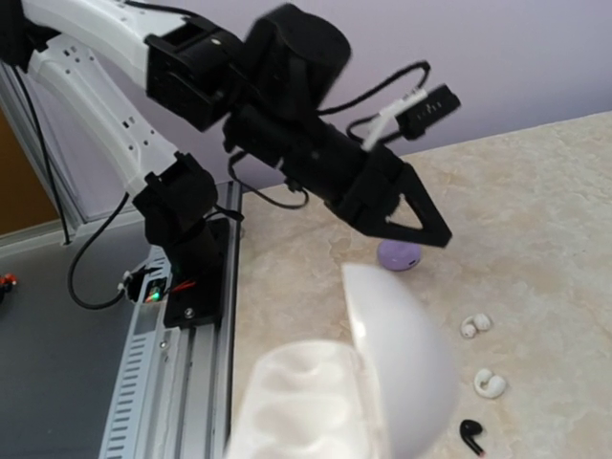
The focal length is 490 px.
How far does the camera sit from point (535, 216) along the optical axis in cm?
55.6

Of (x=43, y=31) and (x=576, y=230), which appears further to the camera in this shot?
(x=576, y=230)

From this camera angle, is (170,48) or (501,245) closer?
(170,48)

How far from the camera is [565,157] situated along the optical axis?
25.13 inches

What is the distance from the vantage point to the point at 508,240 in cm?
53.5

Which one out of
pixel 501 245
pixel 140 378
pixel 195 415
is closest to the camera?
pixel 195 415

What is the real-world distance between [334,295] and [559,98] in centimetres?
54.6

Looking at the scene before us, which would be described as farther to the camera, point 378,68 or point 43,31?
point 378,68

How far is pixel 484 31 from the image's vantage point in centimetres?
68.4

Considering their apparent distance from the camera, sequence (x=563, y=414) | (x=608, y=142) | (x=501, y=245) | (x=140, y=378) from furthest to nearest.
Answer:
(x=608, y=142) → (x=501, y=245) → (x=140, y=378) → (x=563, y=414)

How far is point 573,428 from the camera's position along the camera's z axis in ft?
1.126

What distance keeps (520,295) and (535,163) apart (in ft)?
0.844

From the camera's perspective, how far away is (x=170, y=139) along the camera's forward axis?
75.5cm

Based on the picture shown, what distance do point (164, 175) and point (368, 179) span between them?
0.821ft

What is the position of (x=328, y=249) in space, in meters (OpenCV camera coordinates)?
(0.034, 0.024, 0.601)

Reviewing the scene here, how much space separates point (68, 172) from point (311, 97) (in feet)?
1.905

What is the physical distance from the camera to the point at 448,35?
2.253 ft

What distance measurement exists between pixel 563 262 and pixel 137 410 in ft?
1.547

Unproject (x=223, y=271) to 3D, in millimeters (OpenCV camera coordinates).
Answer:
(-97, 52, 603)

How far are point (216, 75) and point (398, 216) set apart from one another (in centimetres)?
32.6

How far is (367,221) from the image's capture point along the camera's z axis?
38.1cm

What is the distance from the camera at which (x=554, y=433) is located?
0.346 m

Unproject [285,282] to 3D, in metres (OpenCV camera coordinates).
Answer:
(-0.019, 0.062, 0.570)
